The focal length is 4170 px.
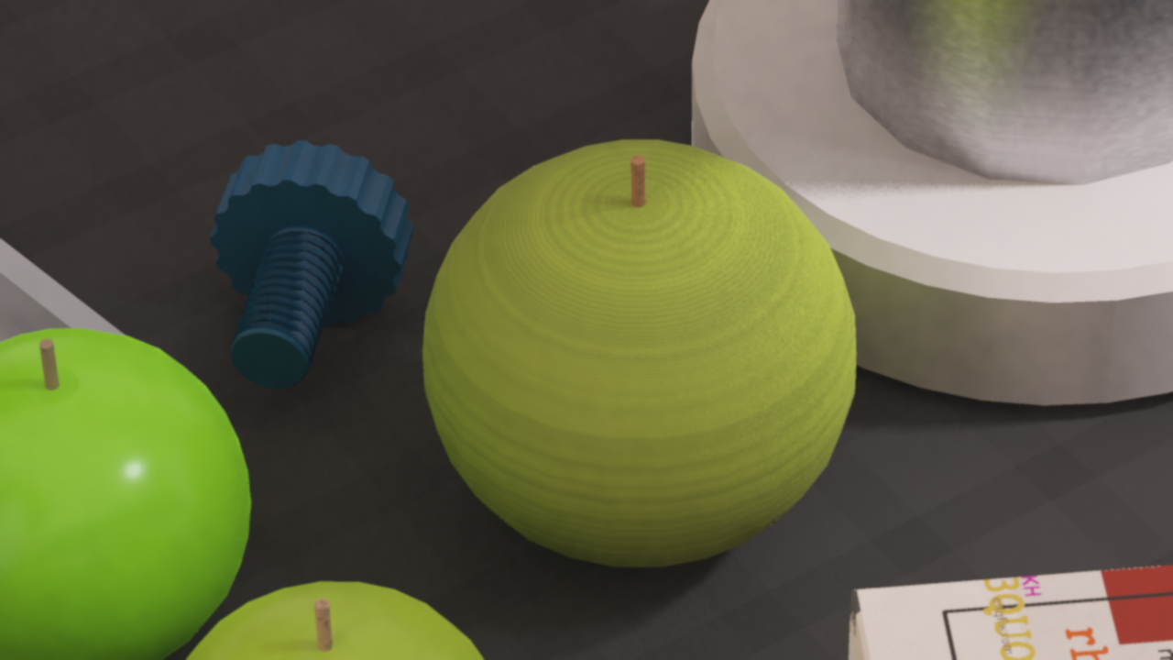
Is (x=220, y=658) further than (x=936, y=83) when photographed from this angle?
No

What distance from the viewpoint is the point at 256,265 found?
825mm

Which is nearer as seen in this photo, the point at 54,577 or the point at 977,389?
the point at 54,577

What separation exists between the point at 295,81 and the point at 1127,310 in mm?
198

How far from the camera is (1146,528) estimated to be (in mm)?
790

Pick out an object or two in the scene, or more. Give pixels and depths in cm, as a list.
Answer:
- bolt [305, 252]: 81.1 cm

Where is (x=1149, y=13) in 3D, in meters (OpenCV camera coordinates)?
(0.106, -0.059, 0.784)

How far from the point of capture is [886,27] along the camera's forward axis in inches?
31.71

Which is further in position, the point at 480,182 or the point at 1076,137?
the point at 480,182

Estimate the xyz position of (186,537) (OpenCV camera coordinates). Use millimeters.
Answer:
(-70, 36, 733)

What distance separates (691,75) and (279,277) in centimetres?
12.5

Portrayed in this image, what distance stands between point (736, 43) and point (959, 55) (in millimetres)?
63

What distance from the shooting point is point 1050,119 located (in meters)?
0.798

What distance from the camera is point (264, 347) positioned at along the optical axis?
79.7 cm

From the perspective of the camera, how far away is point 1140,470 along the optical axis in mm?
801

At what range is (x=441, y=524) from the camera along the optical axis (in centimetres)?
79.3

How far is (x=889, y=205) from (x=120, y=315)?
0.157 m

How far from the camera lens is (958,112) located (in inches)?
31.65
